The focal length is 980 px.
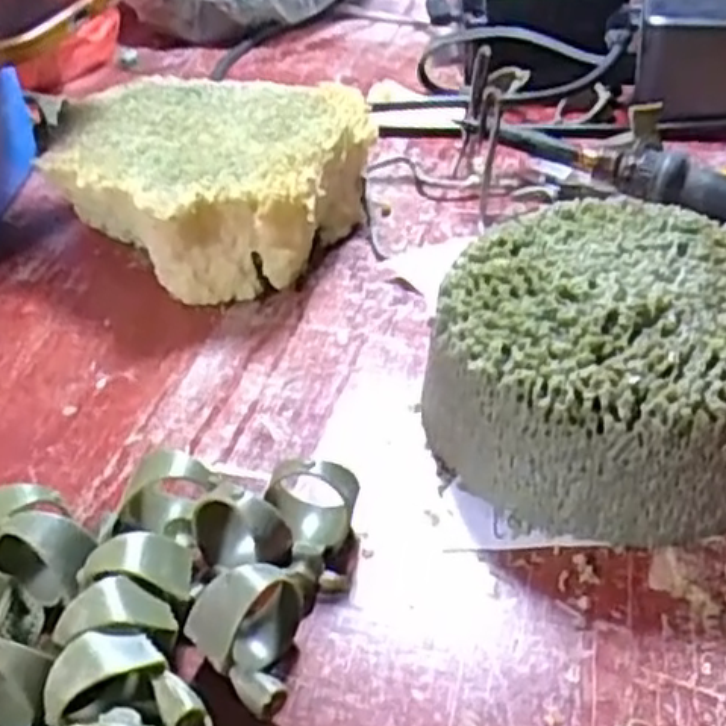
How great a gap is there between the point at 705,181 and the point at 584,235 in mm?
80

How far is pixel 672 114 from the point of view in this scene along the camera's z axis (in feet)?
1.359

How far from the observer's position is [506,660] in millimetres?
230

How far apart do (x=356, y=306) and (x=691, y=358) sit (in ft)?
0.438

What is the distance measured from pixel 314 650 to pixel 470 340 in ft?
0.289

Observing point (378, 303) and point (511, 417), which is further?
point (378, 303)

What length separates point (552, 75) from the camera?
448 millimetres

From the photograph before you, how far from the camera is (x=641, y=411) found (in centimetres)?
23.3

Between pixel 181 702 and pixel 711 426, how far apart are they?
0.454 feet

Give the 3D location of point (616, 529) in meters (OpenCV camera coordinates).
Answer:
(0.066, 0.043, 0.250)

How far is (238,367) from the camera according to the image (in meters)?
0.323

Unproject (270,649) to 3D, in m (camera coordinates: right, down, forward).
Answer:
(-0.022, 0.068, 0.234)

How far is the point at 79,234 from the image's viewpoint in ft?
1.280

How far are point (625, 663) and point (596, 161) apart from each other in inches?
7.58

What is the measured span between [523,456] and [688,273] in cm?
7.2

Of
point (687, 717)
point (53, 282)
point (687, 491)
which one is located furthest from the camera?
point (53, 282)

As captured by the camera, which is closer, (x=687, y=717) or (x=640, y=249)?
(x=687, y=717)

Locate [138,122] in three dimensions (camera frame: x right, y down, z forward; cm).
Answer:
(-8.4, -9.1, 37.2)

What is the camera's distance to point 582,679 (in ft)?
0.733

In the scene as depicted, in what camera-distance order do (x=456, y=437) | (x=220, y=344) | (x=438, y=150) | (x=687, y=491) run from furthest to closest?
(x=438, y=150) > (x=220, y=344) > (x=456, y=437) > (x=687, y=491)

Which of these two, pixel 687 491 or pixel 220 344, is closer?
pixel 687 491

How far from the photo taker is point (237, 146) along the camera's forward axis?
1.153 ft

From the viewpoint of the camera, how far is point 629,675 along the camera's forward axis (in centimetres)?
22.4
